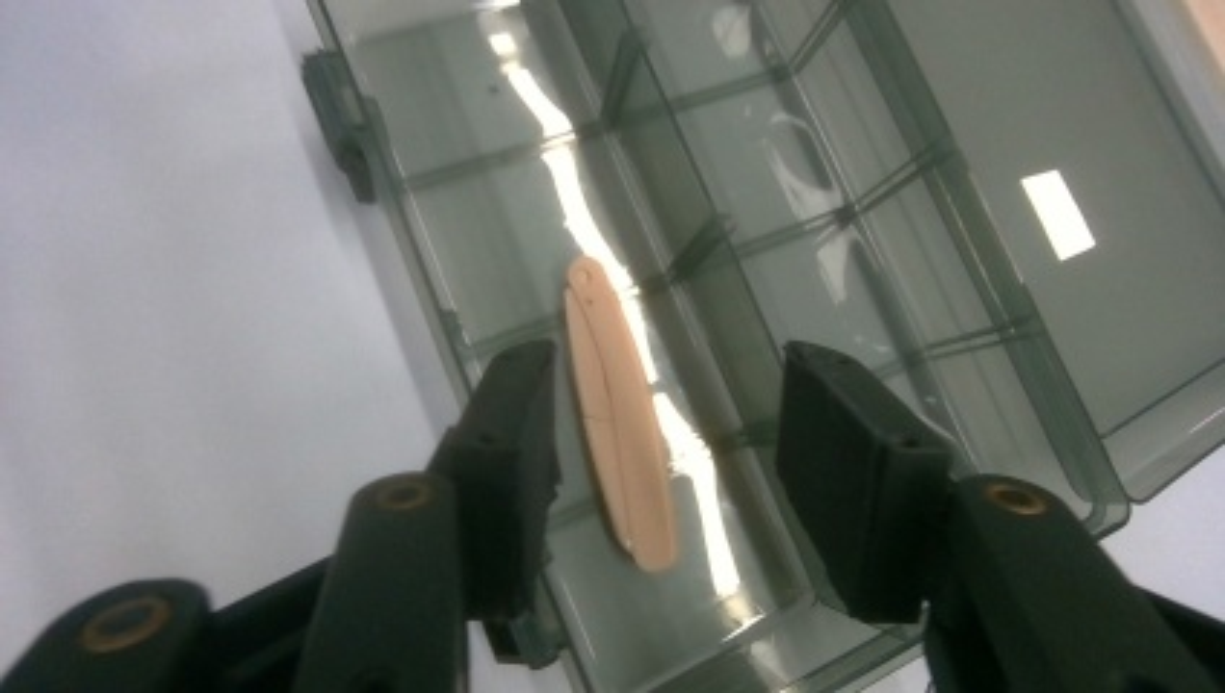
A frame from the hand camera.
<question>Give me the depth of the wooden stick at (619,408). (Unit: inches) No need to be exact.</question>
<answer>About 6in from the camera.</answer>
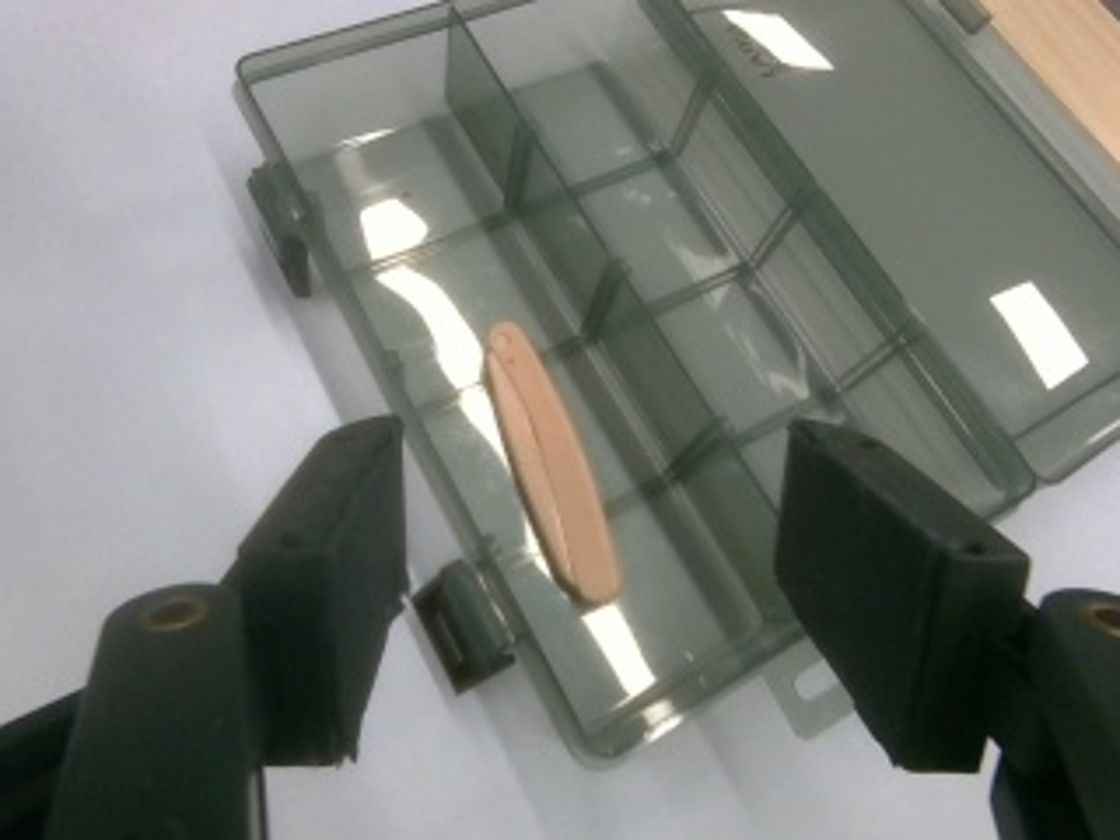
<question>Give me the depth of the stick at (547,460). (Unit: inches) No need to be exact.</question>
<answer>About 8in from the camera.</answer>
